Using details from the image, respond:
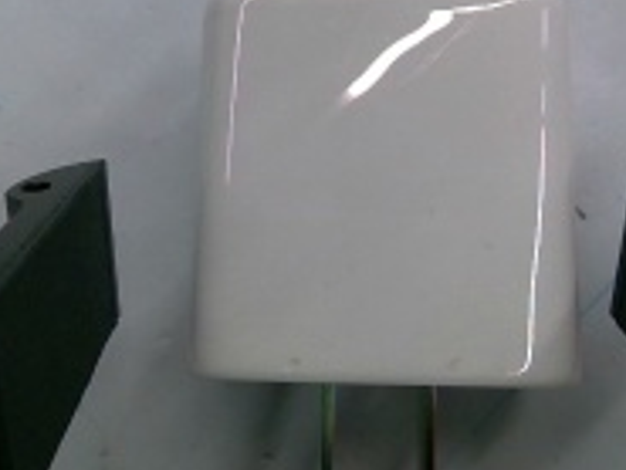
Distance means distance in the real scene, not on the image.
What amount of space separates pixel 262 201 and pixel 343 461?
4.4cm

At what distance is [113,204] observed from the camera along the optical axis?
0.113 m

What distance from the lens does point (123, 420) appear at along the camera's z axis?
4.28 inches

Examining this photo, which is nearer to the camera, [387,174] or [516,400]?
[387,174]

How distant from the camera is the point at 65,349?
8.1 centimetres

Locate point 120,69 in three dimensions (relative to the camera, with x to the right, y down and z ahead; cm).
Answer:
(-3.1, -2.7, 11.6)

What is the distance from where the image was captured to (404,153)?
8.7 centimetres

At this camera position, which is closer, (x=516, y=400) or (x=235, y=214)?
(x=235, y=214)

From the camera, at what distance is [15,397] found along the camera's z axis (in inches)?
2.73

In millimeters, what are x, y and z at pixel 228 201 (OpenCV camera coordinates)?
(-10, -4, 87)

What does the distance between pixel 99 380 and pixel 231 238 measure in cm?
3.9

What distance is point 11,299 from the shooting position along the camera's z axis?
0.226 feet

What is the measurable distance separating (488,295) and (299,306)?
2.2cm

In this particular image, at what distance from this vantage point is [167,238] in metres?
0.112

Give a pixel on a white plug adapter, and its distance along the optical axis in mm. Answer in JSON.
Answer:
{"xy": [380, 184], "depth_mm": 87}

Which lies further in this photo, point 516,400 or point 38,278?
point 516,400

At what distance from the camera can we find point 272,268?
85 mm

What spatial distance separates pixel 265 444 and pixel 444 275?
4.1cm
